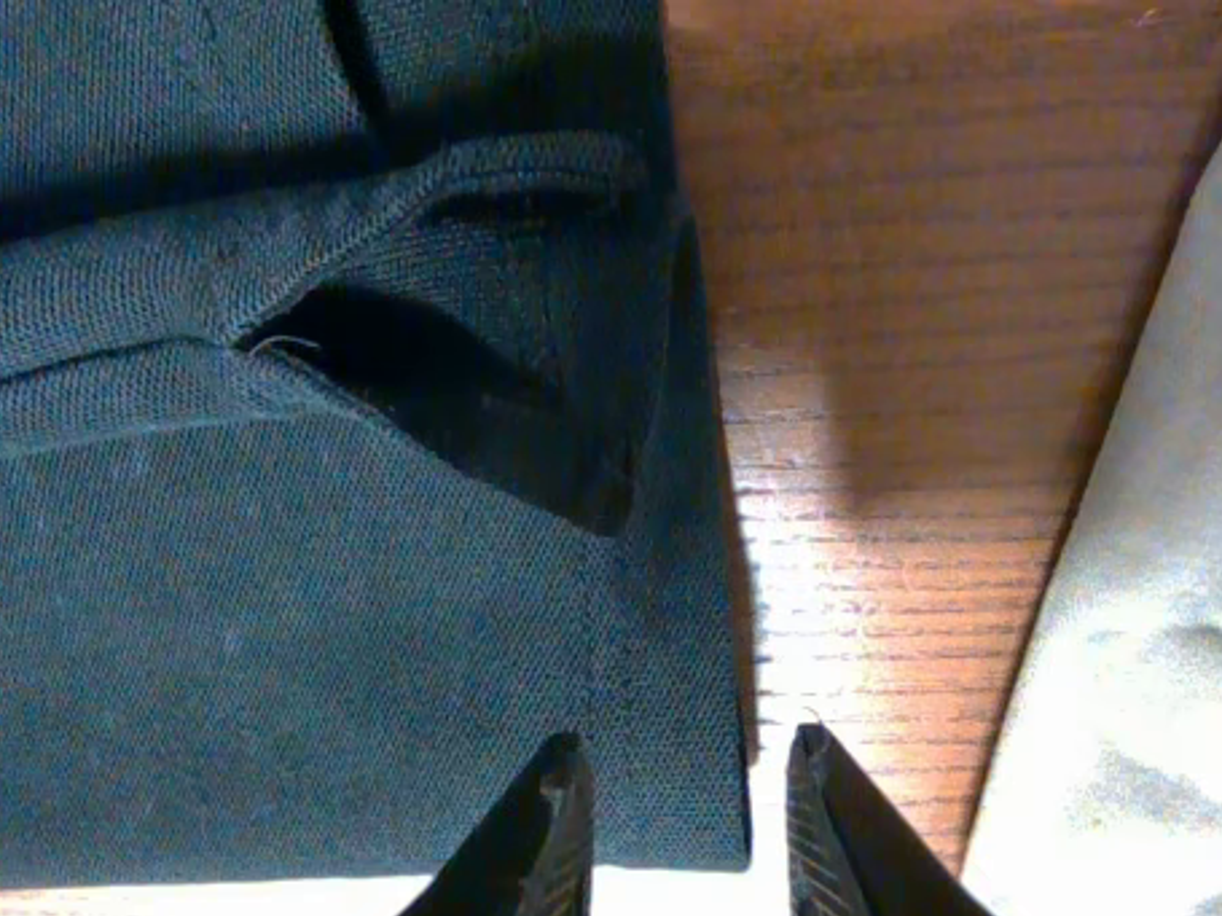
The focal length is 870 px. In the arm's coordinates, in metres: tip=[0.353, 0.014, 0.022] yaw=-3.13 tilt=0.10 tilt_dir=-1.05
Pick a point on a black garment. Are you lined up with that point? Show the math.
Black garment: at (275, 482)
Going straight down, the gripper lands at: (692, 657)
Offset right in the image ≈ -0.059 m
Offset up in the image ≈ 0.024 m
Image right, in the arm's axes = (cos(yaw), sin(yaw)) = (cos(-3.13), sin(-3.13)) = (-1.000, -0.012)
Image up, in the arm's axes = (-sin(yaw), cos(yaw)) = (0.012, -1.000)
Move = offset right × image right + offset up × image up = -0.059 × (-1.000, -0.012) + 0.024 × (0.012, -1.000) = (0.059, -0.023) m
New position = tip + move = (0.353, 0.014) + (0.059, -0.023) = (0.412, -0.009) m
Length of the move = √(0.059² + (-0.023)²) = 0.063 m
Lined up (within 0.02 m)? 0.063 ≥ 0.02, so no
